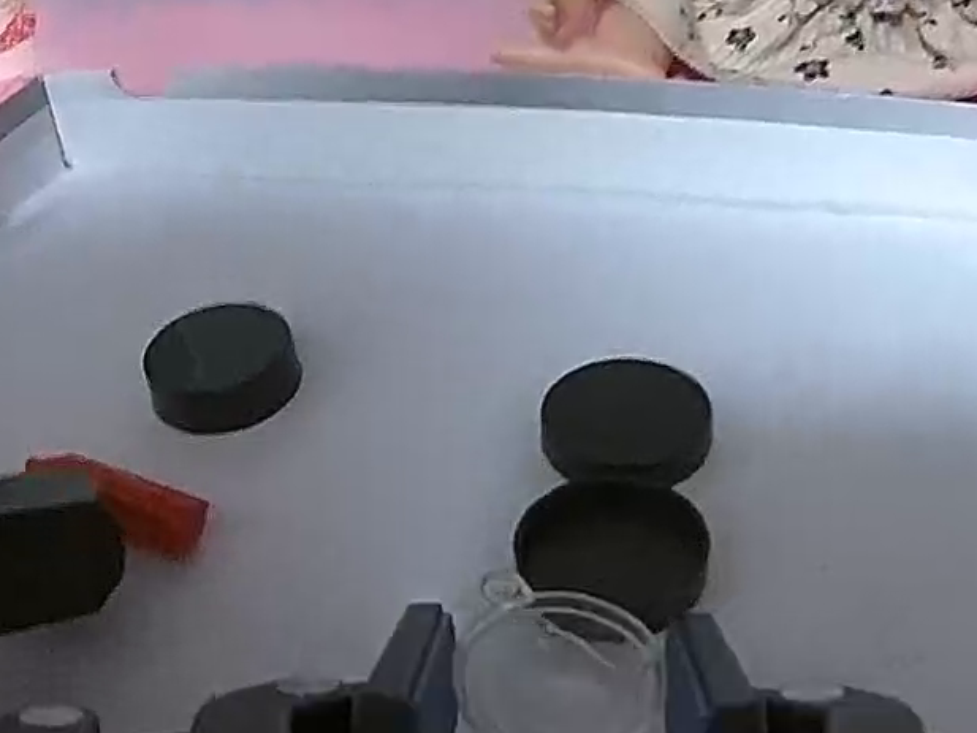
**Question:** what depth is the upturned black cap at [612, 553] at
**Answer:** About 7.9 in from the camera.

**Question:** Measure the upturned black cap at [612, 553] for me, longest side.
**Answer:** Around 1.4 in, longest side.

